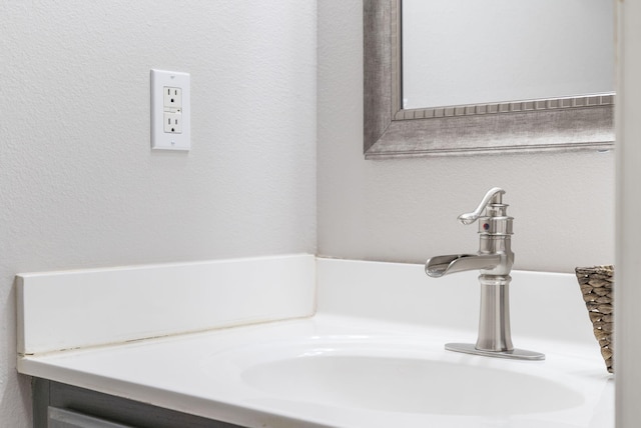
sensor-to-wicker basket @ (599, 305) distance:
4.7 feet
sensor-to-chrome faucet @ (489, 279) distance:
5.2 feet
sensor-to-bathroom sink @ (390, 379) distance:
5.3 feet
sensor-to-faucet handle lever @ (483, 205) distance:
5.1 feet
sensor-to-white outlet cover plate @ (159, 110) distance:
5.6 feet
